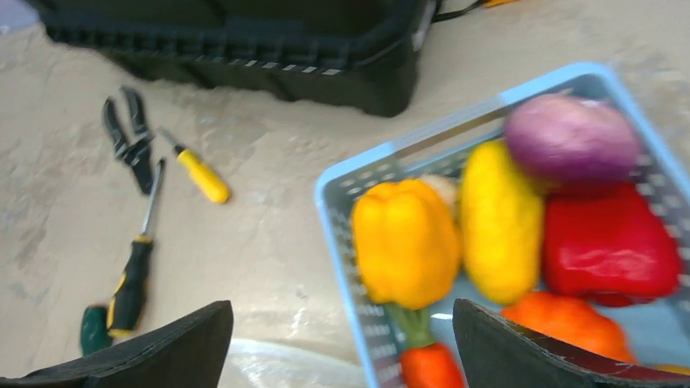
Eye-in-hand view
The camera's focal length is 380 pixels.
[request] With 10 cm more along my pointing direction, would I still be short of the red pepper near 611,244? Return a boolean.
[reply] False
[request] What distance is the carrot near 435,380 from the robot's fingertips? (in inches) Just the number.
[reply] 5.9
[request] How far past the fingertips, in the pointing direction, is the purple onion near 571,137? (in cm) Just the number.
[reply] 9.6
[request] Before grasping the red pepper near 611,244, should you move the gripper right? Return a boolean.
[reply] True
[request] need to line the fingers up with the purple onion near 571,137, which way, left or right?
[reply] right
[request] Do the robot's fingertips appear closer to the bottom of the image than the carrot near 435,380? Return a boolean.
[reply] False
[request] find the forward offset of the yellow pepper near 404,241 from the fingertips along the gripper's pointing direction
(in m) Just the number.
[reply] 0.081
